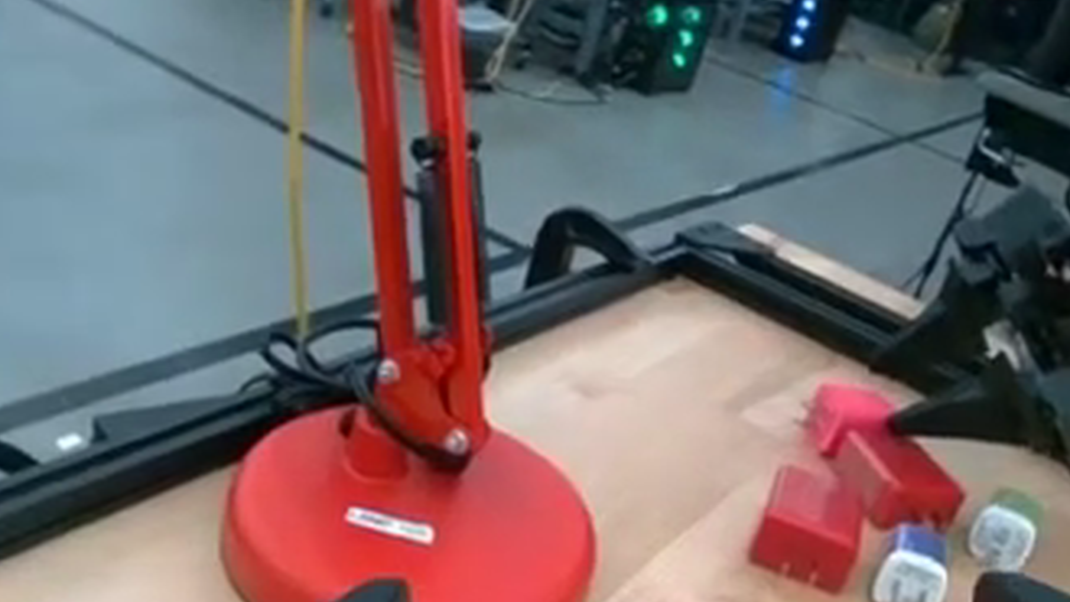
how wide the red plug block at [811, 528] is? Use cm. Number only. 4.2
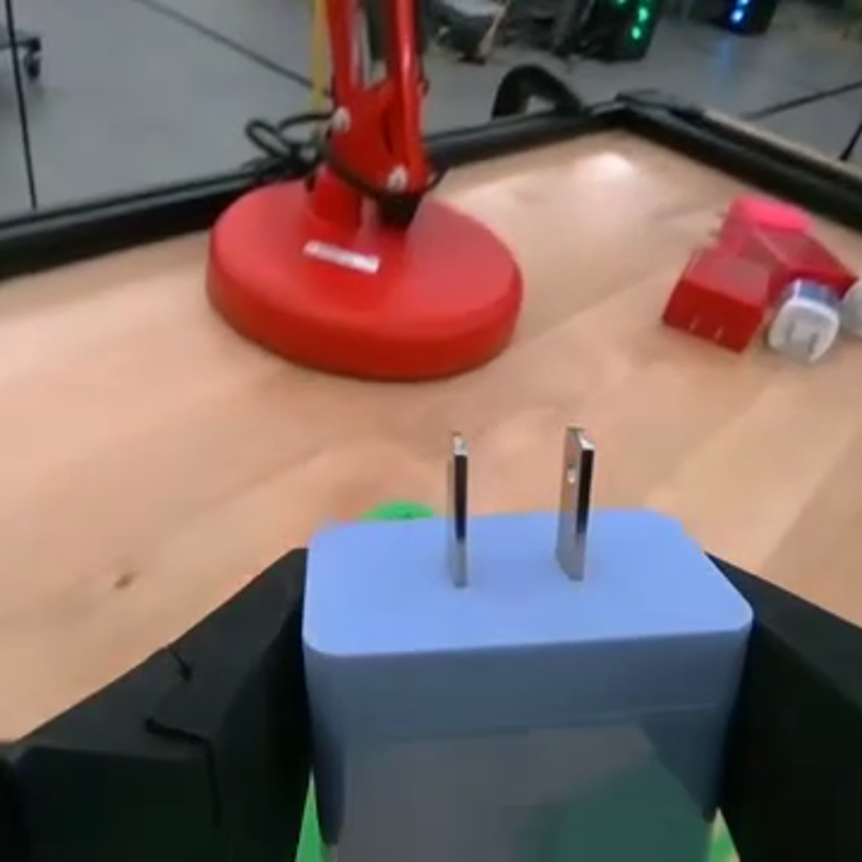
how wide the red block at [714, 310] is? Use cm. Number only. 4.5
